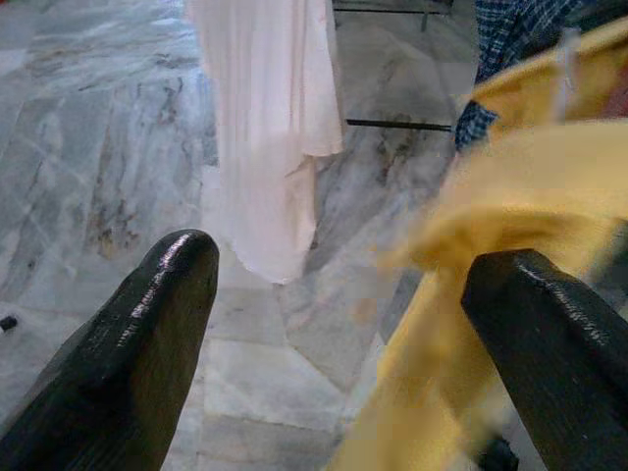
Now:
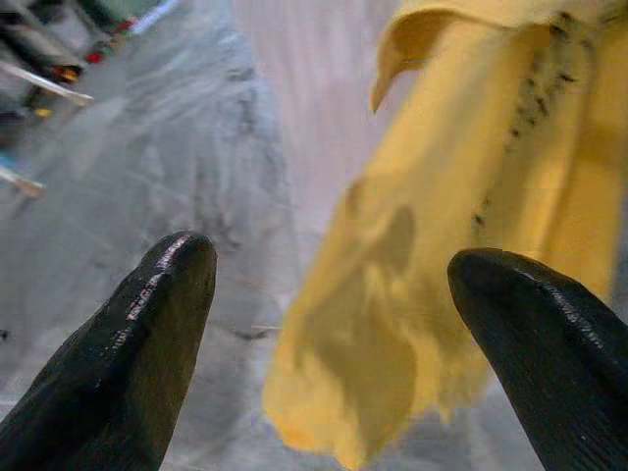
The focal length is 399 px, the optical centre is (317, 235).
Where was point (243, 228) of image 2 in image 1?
[145, 220]
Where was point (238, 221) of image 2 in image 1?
[141, 212]
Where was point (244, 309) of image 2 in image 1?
hidden
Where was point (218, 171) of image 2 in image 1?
[127, 155]
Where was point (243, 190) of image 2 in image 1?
[152, 181]
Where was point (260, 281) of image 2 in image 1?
hidden
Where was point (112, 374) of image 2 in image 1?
on the gripper
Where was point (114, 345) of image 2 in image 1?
on the gripper
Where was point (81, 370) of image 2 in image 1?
on the gripper
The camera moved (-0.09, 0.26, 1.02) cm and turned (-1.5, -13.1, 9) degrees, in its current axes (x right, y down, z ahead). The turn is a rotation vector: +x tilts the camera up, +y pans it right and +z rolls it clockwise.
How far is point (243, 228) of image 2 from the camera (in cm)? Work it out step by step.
In image 1: (145, 220)
Lens distortion: small
Without the rotation = (145, 220) rotated by (1.5, 13.1, -9) degrees = (244, 229)
Disparity in x = 244 − 243 = 1 px, too small to triangulate
Estimated depth ≈ 111.1 cm
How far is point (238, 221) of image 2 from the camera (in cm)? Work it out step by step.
In image 1: (141, 212)
Lens distortion: small
Without the rotation = (141, 212) rotated by (1.5, 13.1, -9) degrees = (239, 223)
Disparity in y = 223 − 221 = 2 px, too small to triangulate
Estimated depth ≈ 113.0 cm
